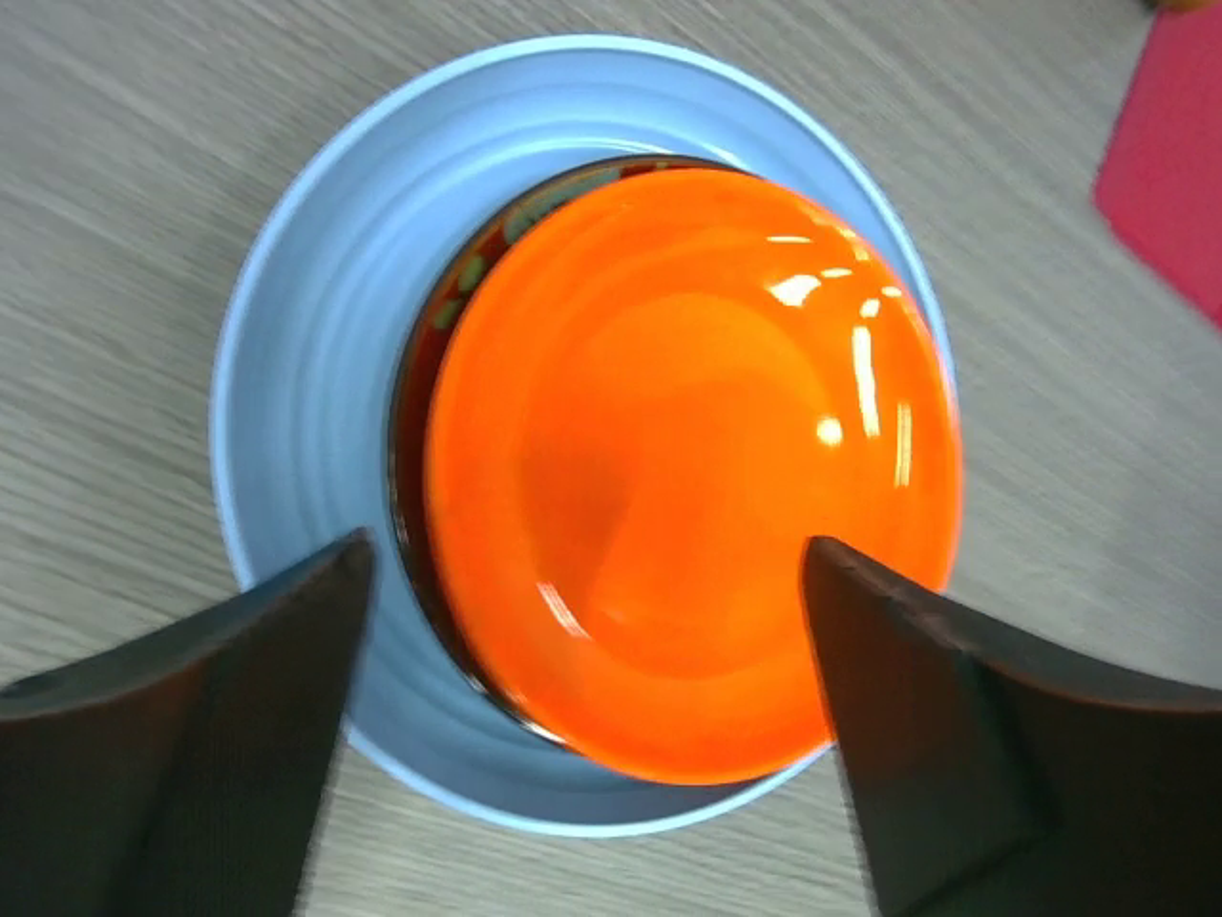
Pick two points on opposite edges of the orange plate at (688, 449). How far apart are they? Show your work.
True span ~ 13.9 cm
Edge pixels: (516, 704), (854, 239)
Span in the image = sqrt((854 - 516)**2 + (704 - 239)**2) = 575 px
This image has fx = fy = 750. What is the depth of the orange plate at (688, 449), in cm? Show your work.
Depth = focal length * true span / span in the image = 750 * 13.9 / 575 = 18.1 cm
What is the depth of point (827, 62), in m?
0.241
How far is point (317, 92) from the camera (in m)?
0.182
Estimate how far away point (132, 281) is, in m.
0.167
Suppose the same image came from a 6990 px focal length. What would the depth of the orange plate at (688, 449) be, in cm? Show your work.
Depth = focal length * true span / span in the image = 6990 * 13.9 / 575 = 169.0 cm
